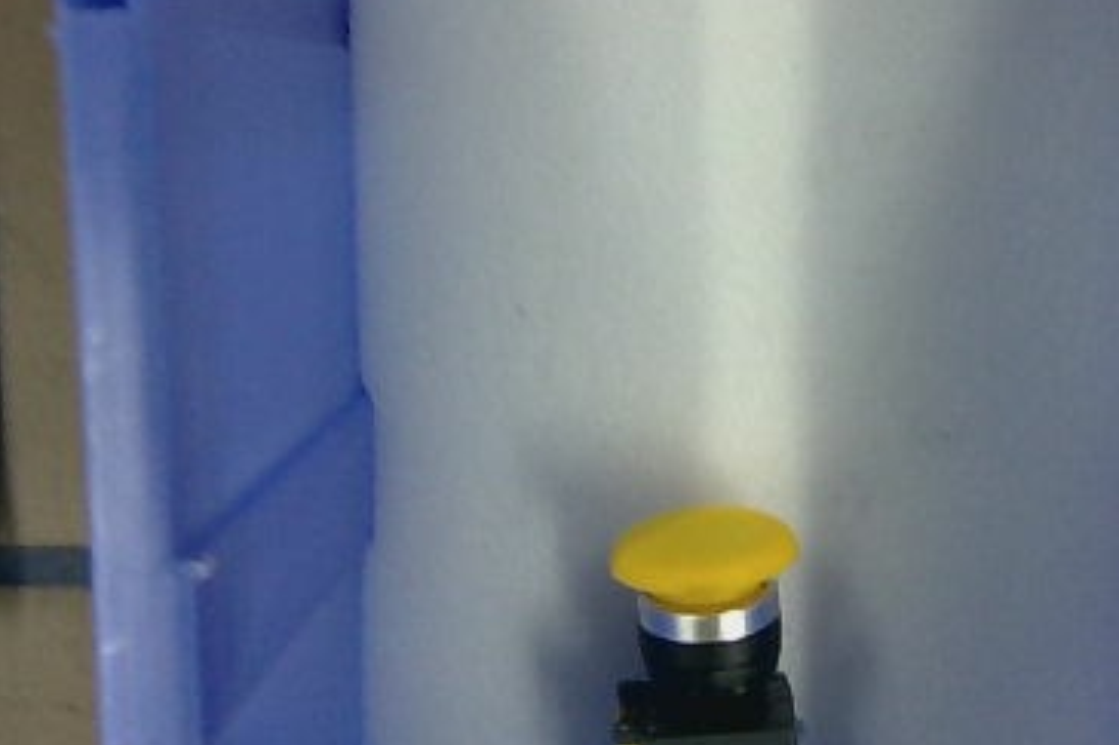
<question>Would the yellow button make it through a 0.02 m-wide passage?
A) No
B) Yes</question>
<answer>A) No</answer>
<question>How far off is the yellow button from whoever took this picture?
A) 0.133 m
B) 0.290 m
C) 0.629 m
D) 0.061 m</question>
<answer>B) 0.290 m</answer>
